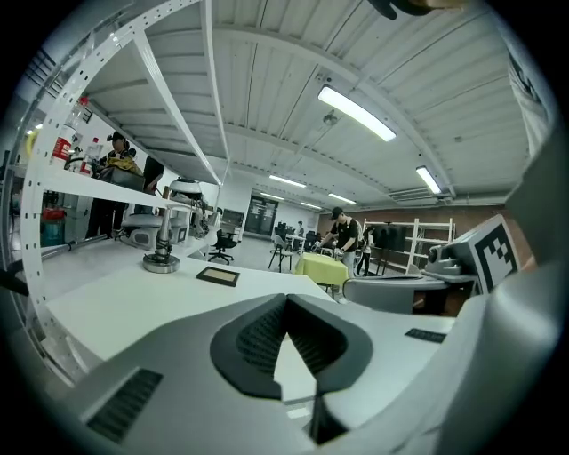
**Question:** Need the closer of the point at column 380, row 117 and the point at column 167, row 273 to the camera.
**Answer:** the point at column 167, row 273

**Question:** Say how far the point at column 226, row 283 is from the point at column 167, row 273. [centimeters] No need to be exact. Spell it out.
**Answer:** twenty-three centimetres

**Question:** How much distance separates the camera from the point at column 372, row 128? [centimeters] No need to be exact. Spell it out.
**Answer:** one hundred thirty-two centimetres

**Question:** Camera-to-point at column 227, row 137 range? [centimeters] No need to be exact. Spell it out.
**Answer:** two hundred seventy-five centimetres

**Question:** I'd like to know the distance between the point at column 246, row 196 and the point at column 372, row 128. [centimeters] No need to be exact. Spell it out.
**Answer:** four hundred twenty-three centimetres

